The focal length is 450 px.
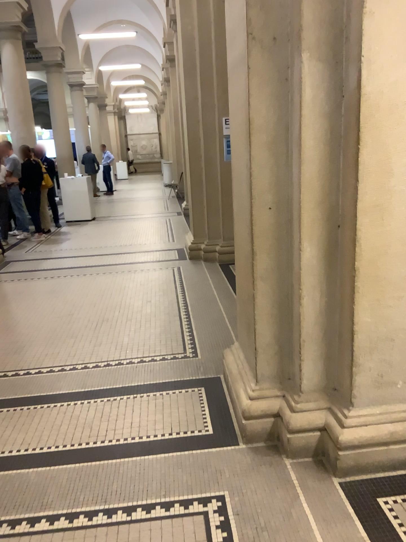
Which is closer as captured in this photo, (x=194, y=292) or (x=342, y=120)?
(x=342, y=120)

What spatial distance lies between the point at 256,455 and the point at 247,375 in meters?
0.42

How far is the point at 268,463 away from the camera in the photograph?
7.05 ft

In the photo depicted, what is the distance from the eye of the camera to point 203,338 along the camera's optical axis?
3.59 metres

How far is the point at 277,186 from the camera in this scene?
2.11 meters

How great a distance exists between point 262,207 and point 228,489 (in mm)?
1274

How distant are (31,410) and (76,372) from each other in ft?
1.64

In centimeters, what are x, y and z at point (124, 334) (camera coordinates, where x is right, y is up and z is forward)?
(-66, -55, 380)

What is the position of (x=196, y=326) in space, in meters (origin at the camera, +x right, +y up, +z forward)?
(-0.06, -0.48, 3.86)

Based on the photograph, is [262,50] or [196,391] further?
[196,391]

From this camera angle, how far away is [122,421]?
2559 mm

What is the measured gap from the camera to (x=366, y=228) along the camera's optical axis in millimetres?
1857

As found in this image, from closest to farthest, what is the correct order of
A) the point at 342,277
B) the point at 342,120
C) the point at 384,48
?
the point at 384,48
the point at 342,120
the point at 342,277

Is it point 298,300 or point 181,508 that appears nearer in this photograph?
point 181,508

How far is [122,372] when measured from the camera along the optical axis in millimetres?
3148

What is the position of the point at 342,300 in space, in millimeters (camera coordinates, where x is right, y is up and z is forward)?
(622, -140, 2027)

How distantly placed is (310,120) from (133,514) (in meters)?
1.81

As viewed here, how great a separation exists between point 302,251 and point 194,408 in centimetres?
118

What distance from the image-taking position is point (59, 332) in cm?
393

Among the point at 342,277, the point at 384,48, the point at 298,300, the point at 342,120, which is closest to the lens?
the point at 384,48

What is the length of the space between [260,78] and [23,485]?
2142mm

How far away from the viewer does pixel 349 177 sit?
182 cm

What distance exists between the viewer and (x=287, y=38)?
6.31 feet
